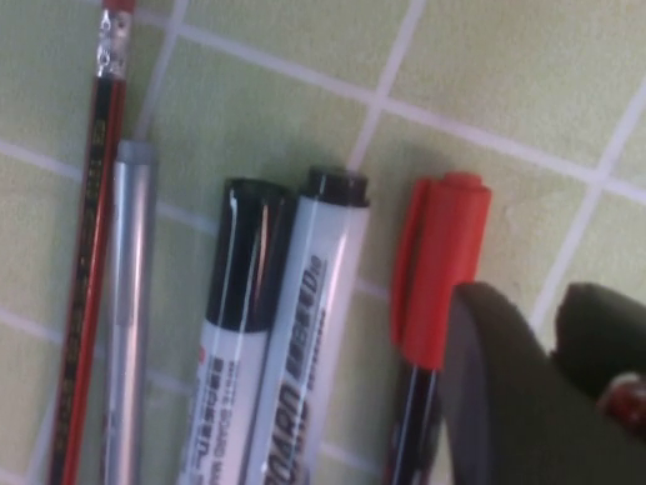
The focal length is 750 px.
Determine the length of the red cap at (447, 215). In mm, please.
41
Check whether the width of the red cap at (447, 215) is under 35 mm.
yes
